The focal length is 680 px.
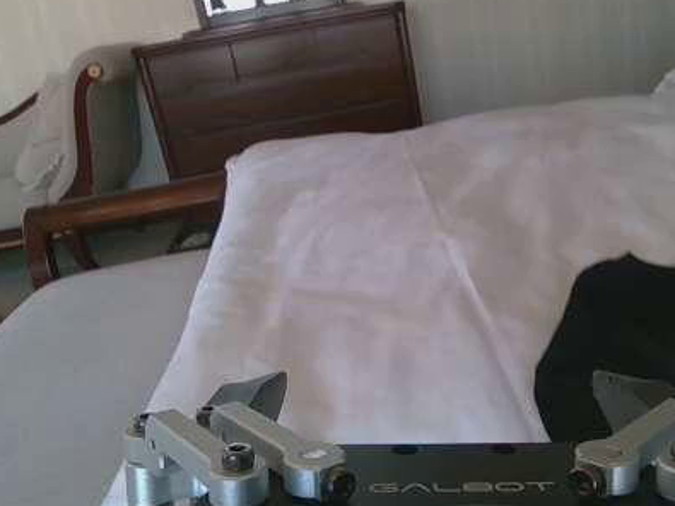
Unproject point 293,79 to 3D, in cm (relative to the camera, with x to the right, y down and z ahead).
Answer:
(-18.2, -72.8, 282.8)

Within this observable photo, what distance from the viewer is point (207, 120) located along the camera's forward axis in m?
2.877

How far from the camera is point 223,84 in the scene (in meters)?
2.831

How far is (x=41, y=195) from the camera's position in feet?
9.135

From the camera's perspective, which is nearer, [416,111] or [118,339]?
[118,339]

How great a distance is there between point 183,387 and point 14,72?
3132 mm

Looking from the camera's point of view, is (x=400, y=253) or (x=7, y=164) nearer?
(x=400, y=253)

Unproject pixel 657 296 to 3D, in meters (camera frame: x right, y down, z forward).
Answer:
(0.258, 0.035, 0.522)

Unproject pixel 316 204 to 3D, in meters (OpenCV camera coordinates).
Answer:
(-0.029, -0.073, 1.012)

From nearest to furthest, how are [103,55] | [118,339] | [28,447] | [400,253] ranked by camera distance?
[400,253], [28,447], [118,339], [103,55]

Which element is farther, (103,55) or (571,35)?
(571,35)

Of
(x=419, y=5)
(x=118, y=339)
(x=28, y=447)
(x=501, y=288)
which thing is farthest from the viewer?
(x=419, y=5)

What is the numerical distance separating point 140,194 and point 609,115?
100.5 centimetres

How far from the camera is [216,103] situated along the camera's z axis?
2854mm

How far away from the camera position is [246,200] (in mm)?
1140

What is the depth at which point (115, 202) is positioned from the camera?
1.531m

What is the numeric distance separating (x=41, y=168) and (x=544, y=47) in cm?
236.0

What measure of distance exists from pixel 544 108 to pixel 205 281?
918 mm

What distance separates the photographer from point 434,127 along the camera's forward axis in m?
1.352

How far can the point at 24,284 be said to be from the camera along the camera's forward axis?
2906 millimetres

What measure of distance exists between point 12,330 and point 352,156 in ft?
2.248

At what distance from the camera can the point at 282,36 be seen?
2.773m
